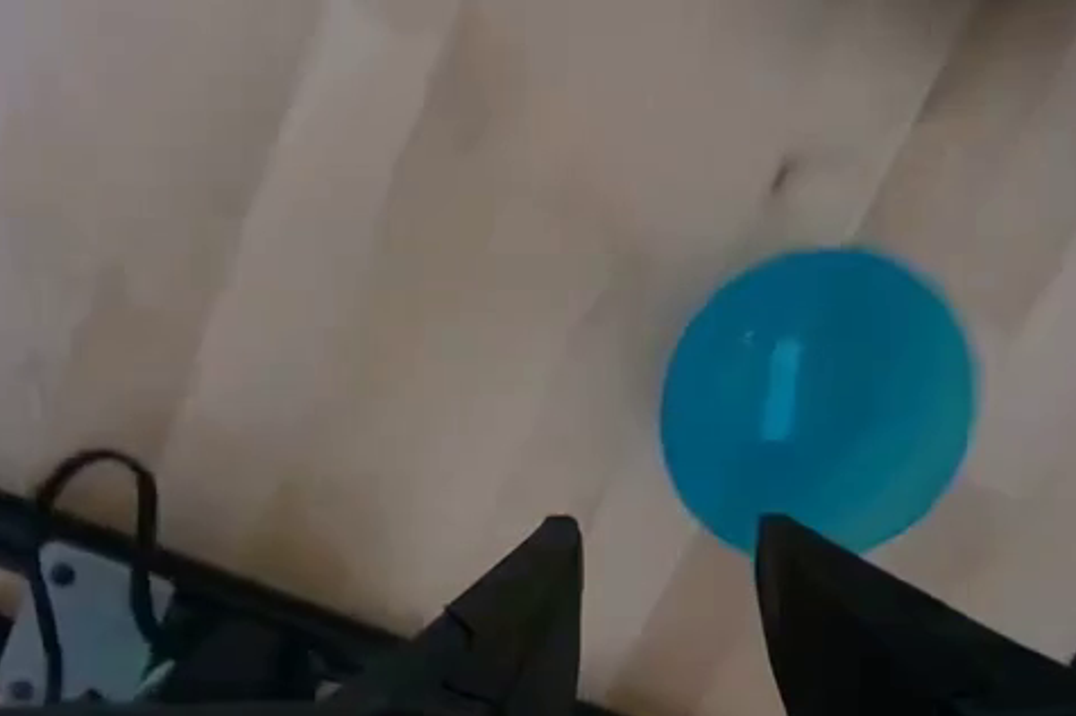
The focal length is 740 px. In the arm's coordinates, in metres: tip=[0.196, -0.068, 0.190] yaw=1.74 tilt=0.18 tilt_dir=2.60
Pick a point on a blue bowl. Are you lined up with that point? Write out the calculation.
Blue bowl: pixel (821, 395)
Where the gripper would land: (582, 359)
Gap right in the picture ≈ 0.098 m
Gap up in the picture ≈ -0.015 m
Picture right, in the arm's axes = (cos(yaw), sin(yaw)) = (cos(1.74), sin(1.74)) = (-0.168, 0.986)
Picture up, in the arm's axes = (-sin(yaw), cos(yaw)) = (-0.986, -0.168)
Move = gap right * picture right + gap up * picture up = 0.098 * (-0.168, 0.986) + (-0.015) * (-0.986, -0.168) = (-0.002, 0.099) m
Goal = tip + move = (0.196, -0.068) + (-0.002, 0.099) = (0.194, 0.031) m
Distance to move = sqrt((-0.002)^2 + 0.099^2) = 0.099 m
Lined up (within 0.02 m)? 0.099 >= 0.02, so no
